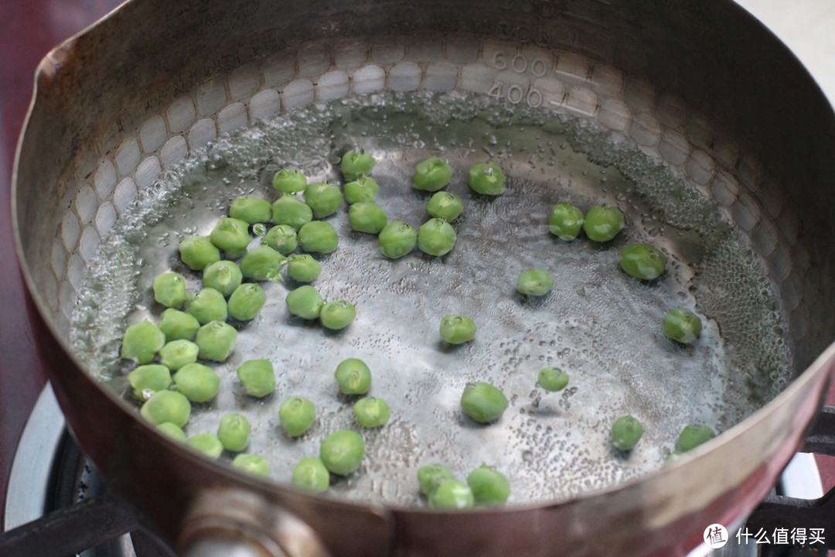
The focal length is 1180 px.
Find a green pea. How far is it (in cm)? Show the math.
Pixel: (167, 408)
Endpoints: (139, 408), (190, 408)
Apparent size = 190 - 139 = 51 px
Physical size ≈ 1.1 cm
Depth = focal length · physical size / apparent size = 1180 · 1.1 / 51 = 25.5 cm
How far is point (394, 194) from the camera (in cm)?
31.0
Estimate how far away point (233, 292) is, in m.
0.277
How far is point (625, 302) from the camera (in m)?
0.286
